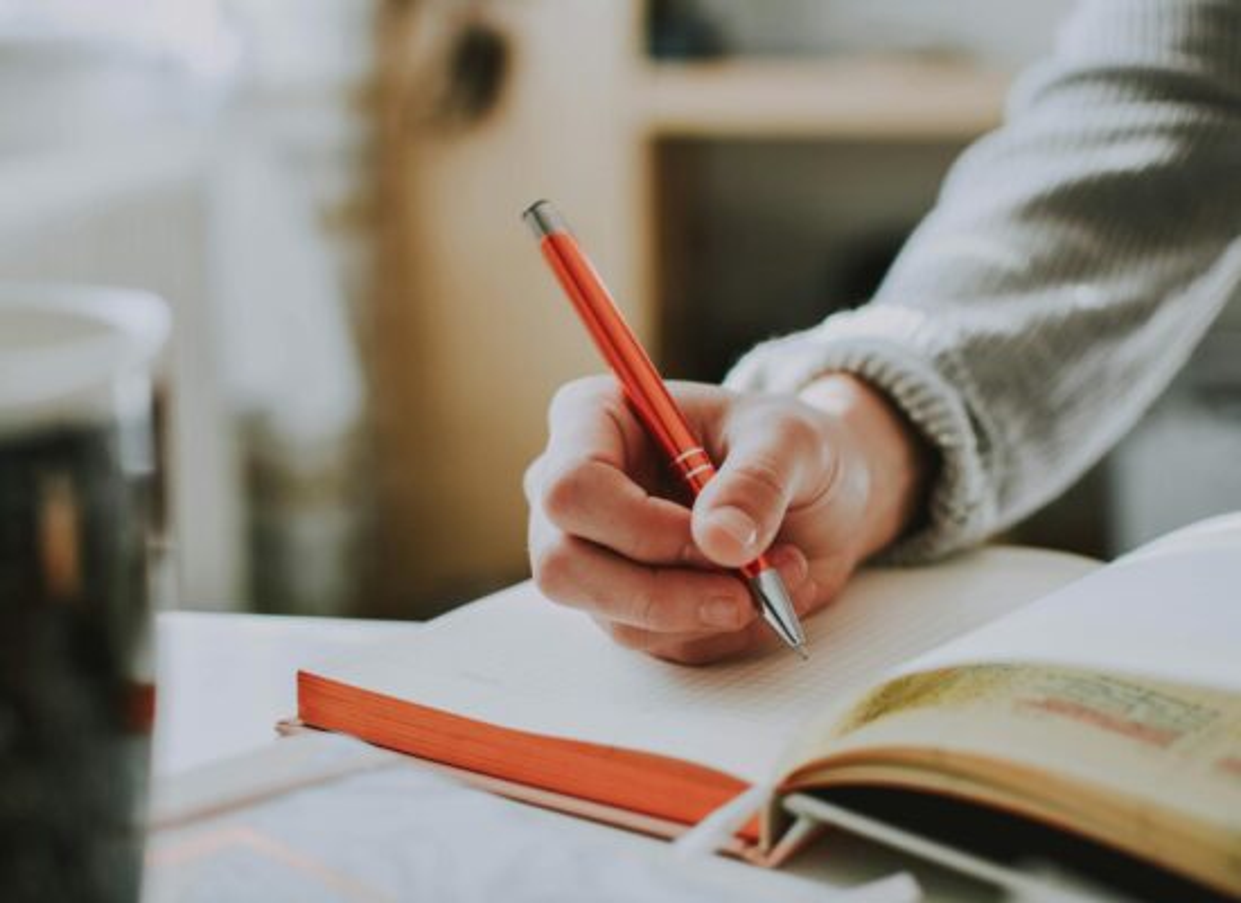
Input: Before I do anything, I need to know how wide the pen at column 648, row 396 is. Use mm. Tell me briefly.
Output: 10 millimetres or so.
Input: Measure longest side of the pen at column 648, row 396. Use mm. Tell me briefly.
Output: 132 millimetres or so.
